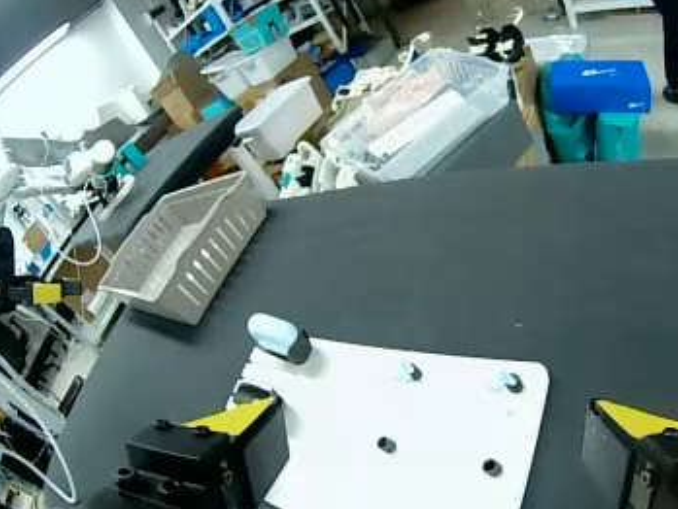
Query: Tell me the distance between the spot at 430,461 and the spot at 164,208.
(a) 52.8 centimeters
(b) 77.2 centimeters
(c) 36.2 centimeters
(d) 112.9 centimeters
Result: b
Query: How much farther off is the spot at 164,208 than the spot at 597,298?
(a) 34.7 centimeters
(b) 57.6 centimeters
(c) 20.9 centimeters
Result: b
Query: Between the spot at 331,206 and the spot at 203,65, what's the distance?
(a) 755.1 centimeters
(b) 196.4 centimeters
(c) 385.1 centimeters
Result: c
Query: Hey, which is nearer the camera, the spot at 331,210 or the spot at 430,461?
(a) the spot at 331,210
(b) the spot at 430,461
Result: b
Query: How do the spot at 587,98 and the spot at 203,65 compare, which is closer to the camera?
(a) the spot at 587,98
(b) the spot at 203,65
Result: a
